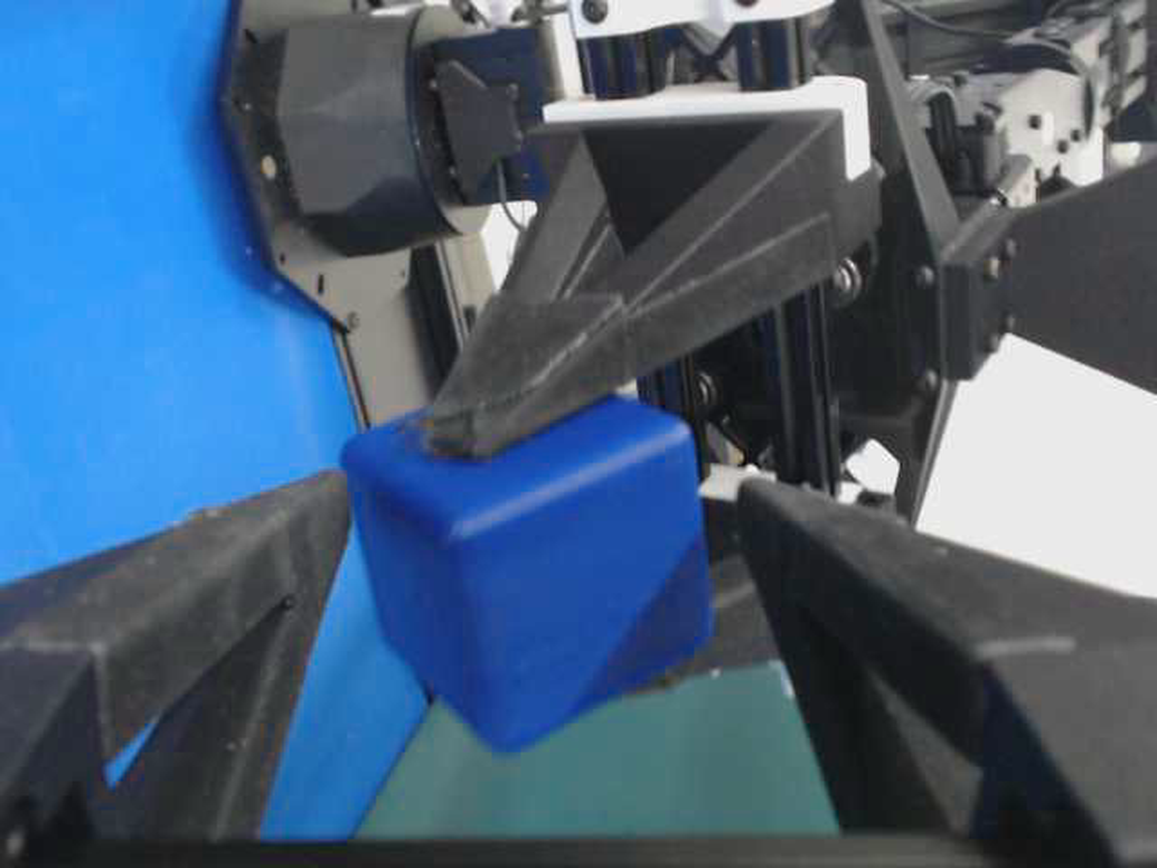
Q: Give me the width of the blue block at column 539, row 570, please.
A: approximately 50 millimetres
